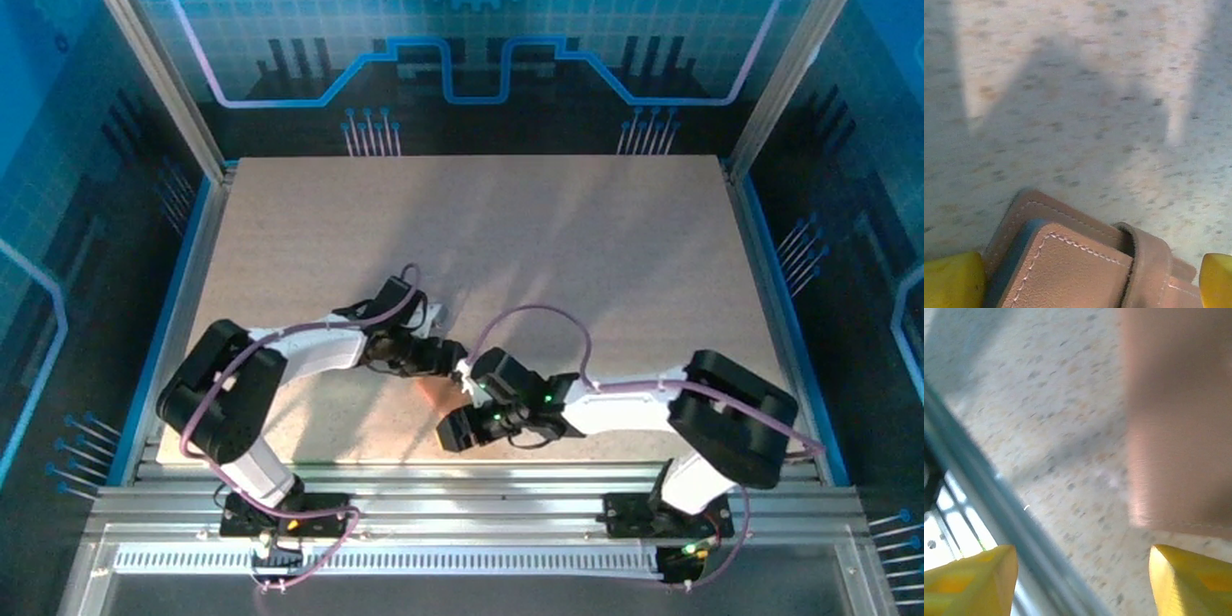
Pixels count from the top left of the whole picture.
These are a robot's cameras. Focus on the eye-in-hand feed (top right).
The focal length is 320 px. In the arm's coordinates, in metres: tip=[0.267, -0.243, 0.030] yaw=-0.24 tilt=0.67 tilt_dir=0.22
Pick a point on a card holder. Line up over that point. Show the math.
Card holder: at (1070, 284)
Going straight down, the gripper lands at: (1087, 267)
Offset right in the image ≈ -0.005 m
Offset up in the image ≈ -0.003 m
Image right, in the arm's axes = (cos(yaw), sin(yaw)) = (cos(-0.24), sin(-0.24)) = (0.971, -0.238)
Image up, in the arm's axes = (-sin(yaw), cos(yaw)) = (0.238, 0.971)
Move = offset right × image right + offset up × image up = -0.005 × (0.971, -0.238) + (-0.003) × (0.238, 0.971) = (-0.006, -0.002) m
Goal = tip + move = (0.267, -0.243) + (-0.006, -0.002) = (0.261, -0.245) m
Distance to move = √((-0.006)² + (-0.002)²) = 0.006 m
Lined up to begin with (within 0.02 m)? 0.006 < 0.02, so yes
